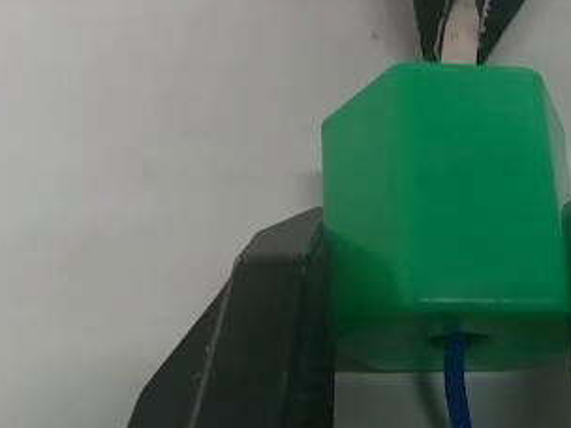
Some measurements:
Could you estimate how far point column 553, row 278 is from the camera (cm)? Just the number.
7.4
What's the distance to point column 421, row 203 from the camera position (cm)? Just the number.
7.8
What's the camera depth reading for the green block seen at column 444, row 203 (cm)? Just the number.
7.8
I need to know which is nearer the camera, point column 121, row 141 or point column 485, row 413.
point column 485, row 413
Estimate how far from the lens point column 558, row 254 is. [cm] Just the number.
7.5
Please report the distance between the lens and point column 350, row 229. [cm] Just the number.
8.6
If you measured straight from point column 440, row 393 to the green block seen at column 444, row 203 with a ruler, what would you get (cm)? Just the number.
2.9
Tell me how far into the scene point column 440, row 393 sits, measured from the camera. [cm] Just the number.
9.4
